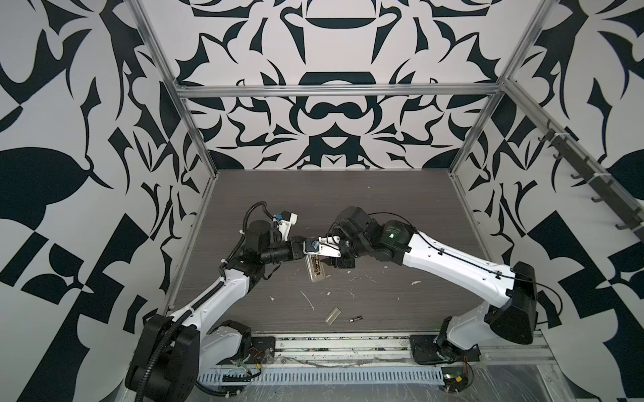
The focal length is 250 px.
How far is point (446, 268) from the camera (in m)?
0.47
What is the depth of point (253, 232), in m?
0.64
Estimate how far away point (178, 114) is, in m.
1.00
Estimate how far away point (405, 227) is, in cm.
52.8
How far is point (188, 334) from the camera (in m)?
0.41
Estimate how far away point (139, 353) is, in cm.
41.8
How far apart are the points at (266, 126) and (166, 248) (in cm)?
60.3
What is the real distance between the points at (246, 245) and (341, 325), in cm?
41.1
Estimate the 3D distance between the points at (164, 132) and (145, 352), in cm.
74.1
